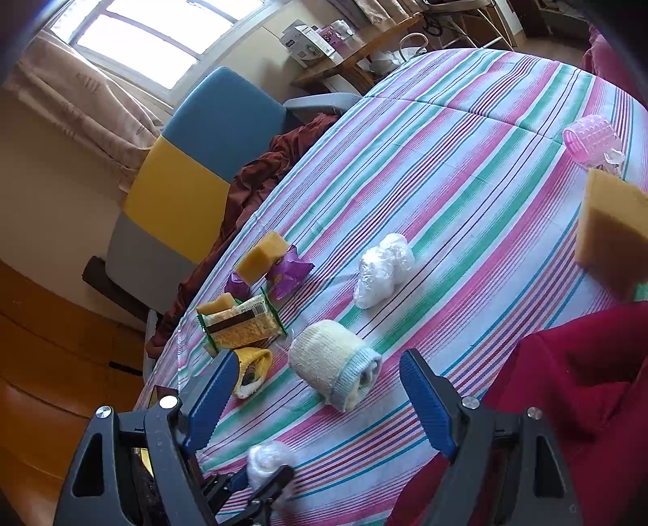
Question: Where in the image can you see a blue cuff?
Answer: (351, 380)

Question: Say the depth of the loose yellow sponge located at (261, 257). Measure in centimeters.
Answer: About 29.3 cm

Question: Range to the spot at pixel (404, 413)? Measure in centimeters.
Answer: About 15.7 cm

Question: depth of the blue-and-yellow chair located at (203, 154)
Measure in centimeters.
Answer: About 80.1 cm

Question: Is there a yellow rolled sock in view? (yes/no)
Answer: Yes

